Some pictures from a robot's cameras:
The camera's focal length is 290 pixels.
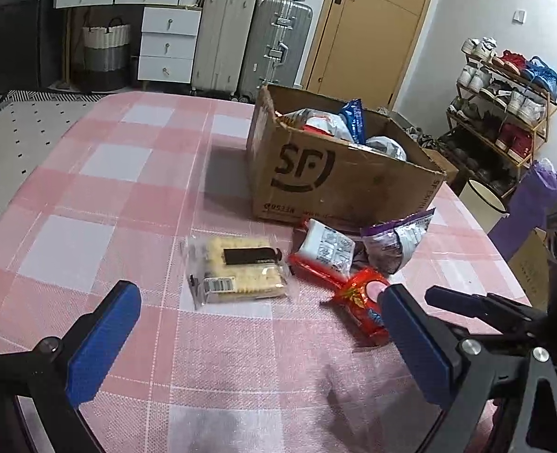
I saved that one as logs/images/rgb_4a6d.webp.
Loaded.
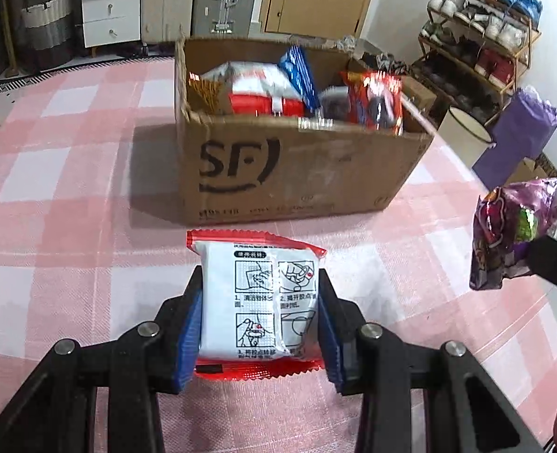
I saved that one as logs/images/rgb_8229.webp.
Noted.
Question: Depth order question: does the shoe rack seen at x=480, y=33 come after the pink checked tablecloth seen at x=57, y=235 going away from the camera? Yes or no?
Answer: Yes.

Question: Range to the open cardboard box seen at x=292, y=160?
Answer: Maybe 9.2in.

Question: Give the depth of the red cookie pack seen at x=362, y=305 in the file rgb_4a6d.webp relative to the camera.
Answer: Maybe 11.2in.

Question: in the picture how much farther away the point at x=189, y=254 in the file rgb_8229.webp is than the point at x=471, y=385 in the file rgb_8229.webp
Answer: Looks like 8.2in.

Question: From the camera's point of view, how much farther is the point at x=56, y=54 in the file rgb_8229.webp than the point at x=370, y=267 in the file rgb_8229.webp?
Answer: That's about 39.2in.

